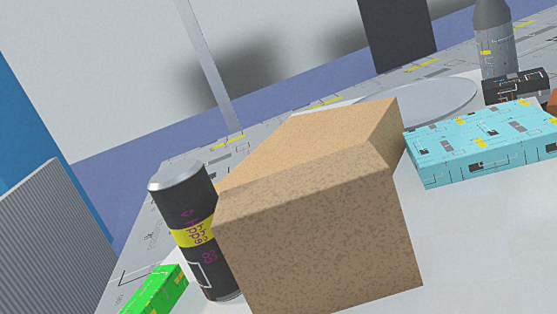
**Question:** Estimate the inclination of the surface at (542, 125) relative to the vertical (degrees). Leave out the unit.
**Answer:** 90

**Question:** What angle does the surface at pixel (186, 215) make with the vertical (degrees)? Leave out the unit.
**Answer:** 0

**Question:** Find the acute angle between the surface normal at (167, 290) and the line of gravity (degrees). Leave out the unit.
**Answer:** 90

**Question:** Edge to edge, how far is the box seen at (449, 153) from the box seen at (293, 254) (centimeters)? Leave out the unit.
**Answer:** 9.1

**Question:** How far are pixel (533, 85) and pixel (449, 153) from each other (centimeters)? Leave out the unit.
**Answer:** 21.6

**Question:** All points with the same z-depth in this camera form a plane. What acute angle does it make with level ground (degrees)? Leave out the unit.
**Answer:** 70

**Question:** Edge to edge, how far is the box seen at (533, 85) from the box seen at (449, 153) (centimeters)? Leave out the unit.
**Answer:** 6.9

